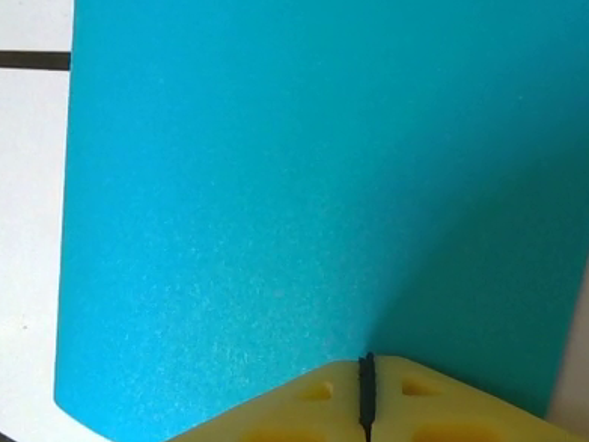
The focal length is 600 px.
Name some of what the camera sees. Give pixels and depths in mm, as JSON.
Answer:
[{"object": "paper", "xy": [357, 109], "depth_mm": 89}]

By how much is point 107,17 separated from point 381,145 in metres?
0.064

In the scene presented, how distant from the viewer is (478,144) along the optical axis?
0.259ft

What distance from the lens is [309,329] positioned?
0.334 feet

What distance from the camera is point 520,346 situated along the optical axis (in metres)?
0.081

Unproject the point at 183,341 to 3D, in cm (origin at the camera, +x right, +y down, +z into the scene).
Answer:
(-2.1, 2.3, 12.1)

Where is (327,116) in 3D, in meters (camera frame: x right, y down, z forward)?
(0.005, -0.016, 0.092)

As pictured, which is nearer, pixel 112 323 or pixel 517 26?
pixel 517 26

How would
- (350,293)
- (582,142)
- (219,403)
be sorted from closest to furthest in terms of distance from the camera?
(582,142) → (350,293) → (219,403)

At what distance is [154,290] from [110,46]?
4.9 cm

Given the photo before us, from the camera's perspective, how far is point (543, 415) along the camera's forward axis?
81mm

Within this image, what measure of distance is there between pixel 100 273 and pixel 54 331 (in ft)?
0.083

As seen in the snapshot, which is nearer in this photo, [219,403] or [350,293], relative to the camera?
[350,293]

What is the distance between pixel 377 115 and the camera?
0.087 meters

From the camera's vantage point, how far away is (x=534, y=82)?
0.238 ft

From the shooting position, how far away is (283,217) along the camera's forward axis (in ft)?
0.331

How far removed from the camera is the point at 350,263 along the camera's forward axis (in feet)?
0.311
